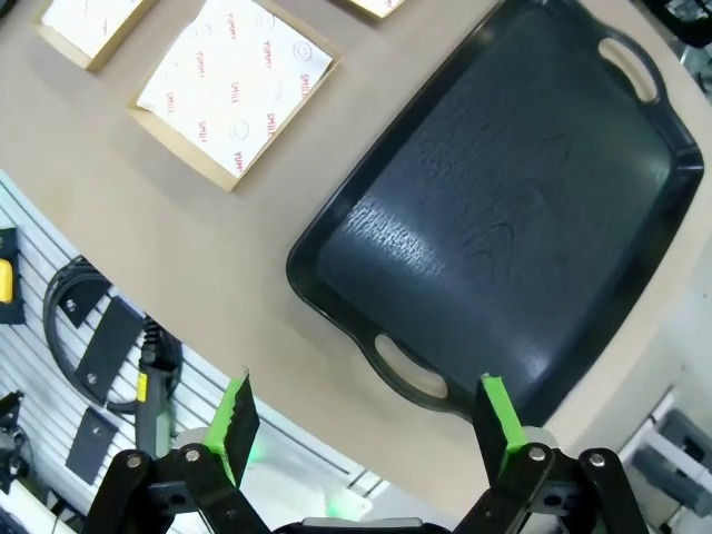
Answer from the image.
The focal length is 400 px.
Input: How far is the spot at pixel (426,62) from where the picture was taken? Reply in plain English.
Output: Around 12.5 inches.
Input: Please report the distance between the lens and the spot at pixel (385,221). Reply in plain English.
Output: The depth is 13.1 inches.
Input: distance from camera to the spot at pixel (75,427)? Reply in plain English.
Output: Roughly 19.9 inches from the viewpoint.
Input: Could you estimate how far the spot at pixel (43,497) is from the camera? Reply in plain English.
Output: Roughly 19.1 inches from the viewpoint.
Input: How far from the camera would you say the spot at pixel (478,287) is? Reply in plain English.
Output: Its depth is about 13.6 inches.
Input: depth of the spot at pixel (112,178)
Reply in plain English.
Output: It's 12.6 inches away.
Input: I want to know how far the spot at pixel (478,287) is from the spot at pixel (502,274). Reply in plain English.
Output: roughly 1.0 inches
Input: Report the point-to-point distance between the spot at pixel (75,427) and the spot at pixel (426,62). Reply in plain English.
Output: I get 27.5 inches.
